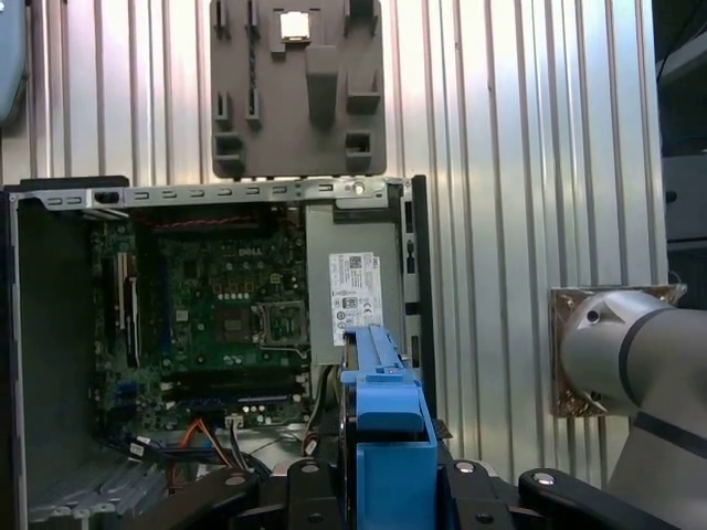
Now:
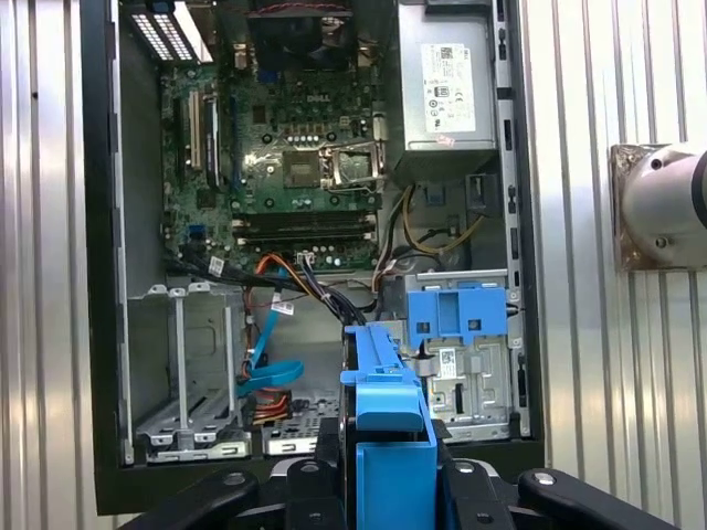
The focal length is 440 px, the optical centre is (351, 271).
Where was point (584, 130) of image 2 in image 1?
[524, 273]
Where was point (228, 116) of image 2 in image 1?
[153, 284]
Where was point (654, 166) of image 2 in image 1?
[590, 318]
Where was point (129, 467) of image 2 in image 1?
out of view
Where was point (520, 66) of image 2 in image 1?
[428, 278]
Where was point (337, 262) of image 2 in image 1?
[268, 420]
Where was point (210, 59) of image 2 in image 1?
hidden
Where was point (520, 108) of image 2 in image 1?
[427, 326]
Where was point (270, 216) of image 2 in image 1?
[201, 374]
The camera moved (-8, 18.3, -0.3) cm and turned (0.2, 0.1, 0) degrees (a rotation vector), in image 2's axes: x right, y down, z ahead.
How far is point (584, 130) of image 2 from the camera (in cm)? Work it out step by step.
In image 1: (524, 273)
Lens distortion: small
With the camera's turn undone = (524, 273) rotated by (-0.2, -0.1, 0) degrees = (523, 275)
Shift in y = 275 - 130 = 145 px
Pixels from centre = 275 - 271 = 4 px
Depth = (focal length * move down - pixels from centre * move ahead) / shift = (440 * 18.3 - 4 * (-0.3)) / 145 = (8052 - (-1.2)) / 145 = 8053.2 / 145 = 55.5 cm
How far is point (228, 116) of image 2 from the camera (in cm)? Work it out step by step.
In image 1: (153, 284)
Lens distortion: small
With the camera's turn undone = (153, 284) rotated by (-0.2, -0.1, 0) degrees = (152, 286)
Shift in y = 286 - 116 = 170 px
Pixels from centre = 286 - 271 = 15 px
Depth = (focal length * move down - pixels from centre * move ahead) / shift = (440 * 18.3 - 15 * (-0.3)) / 170 = (8052 - (-4.5)) / 170 = 8056.5 / 170 = 47.4 cm
